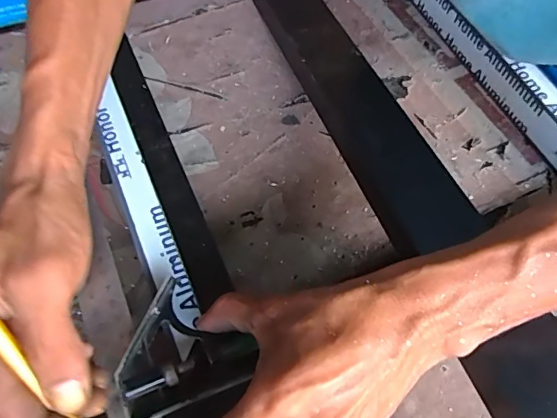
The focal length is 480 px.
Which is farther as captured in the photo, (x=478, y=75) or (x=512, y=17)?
(x=478, y=75)

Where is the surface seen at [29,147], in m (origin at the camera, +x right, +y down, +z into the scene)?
(-0.118, -0.029, 0.222)

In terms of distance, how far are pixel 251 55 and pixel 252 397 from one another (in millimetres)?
330

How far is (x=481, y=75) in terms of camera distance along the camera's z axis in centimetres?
44.6

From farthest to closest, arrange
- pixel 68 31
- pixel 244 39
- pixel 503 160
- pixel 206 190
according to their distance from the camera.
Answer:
pixel 244 39 → pixel 503 160 → pixel 206 190 → pixel 68 31

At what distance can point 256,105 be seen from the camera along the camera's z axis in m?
0.420

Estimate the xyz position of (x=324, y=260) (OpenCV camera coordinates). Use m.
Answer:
(0.034, 0.038, 0.355)

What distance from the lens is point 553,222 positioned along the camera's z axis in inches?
8.92

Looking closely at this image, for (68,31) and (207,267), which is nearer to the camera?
(68,31)

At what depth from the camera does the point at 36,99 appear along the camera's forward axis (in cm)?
23.0

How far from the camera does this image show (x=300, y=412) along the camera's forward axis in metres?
0.204

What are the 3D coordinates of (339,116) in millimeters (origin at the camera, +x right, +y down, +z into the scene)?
(45, -69, 358)

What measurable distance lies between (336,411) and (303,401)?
0.016 meters

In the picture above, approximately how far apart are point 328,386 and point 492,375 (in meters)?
0.104

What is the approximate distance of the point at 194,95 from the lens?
421mm

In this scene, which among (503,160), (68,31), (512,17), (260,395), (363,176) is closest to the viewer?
(260,395)

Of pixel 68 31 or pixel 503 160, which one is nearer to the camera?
pixel 68 31

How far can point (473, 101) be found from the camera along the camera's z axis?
17.56 inches

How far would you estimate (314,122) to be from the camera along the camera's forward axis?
41.6cm

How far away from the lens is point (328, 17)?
0.425m

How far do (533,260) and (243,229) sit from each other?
0.200 m

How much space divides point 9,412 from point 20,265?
61 millimetres

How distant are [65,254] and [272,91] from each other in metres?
0.275
